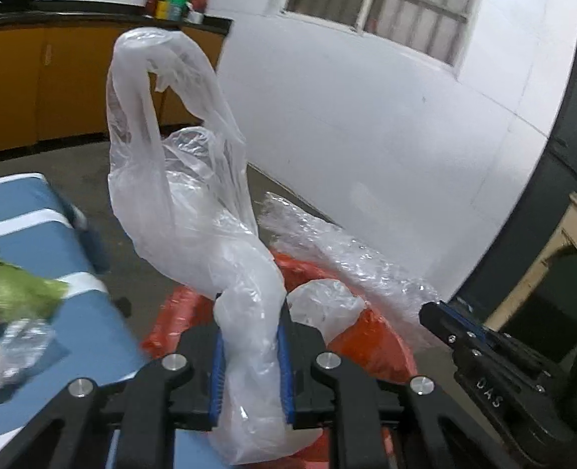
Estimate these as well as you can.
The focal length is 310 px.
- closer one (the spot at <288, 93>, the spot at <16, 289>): spot at <16, 289>
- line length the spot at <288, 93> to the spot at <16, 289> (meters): 1.7
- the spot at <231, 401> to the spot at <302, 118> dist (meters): 1.7
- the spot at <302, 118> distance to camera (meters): 1.6
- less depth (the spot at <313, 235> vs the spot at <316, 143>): spot at <313, 235>
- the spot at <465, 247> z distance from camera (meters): 1.2
